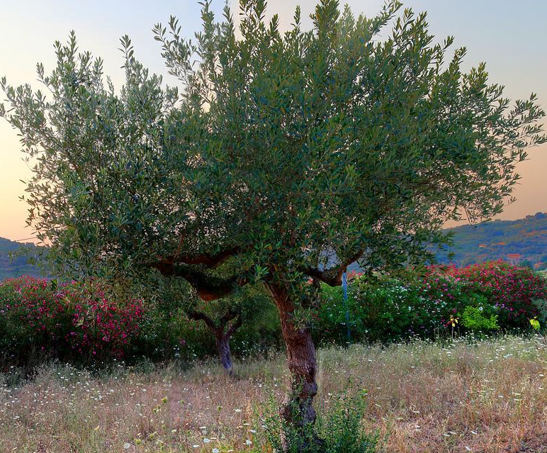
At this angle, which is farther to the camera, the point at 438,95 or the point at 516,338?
the point at 516,338

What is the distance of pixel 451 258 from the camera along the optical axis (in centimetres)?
581

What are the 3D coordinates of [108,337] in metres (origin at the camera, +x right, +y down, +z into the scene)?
(-4.80, 3.23, 14.77)

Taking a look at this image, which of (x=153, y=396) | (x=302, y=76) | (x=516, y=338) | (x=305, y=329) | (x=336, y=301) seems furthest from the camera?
(x=336, y=301)

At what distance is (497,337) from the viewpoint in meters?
17.3

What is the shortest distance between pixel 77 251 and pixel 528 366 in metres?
9.87

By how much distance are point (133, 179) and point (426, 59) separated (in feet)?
12.5

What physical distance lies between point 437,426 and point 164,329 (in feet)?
31.9

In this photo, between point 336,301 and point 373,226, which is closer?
point 373,226

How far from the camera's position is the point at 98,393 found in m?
10.5

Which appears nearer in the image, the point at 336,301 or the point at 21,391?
the point at 21,391

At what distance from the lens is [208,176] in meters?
5.00

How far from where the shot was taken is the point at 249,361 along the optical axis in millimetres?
14506

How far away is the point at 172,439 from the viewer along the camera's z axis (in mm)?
8350

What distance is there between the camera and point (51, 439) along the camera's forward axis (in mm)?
8301

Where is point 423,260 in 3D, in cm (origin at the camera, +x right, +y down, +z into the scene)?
(176, 40, 582)

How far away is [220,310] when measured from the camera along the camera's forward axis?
539 inches

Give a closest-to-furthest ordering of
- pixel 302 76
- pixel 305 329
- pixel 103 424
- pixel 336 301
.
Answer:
1. pixel 302 76
2. pixel 305 329
3. pixel 103 424
4. pixel 336 301

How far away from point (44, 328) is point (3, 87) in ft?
34.5

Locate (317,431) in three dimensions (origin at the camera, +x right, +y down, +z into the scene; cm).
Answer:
(60, 274, 673)

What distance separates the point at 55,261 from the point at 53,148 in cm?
139

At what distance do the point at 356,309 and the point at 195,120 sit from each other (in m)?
13.2

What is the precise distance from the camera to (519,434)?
24.6 ft
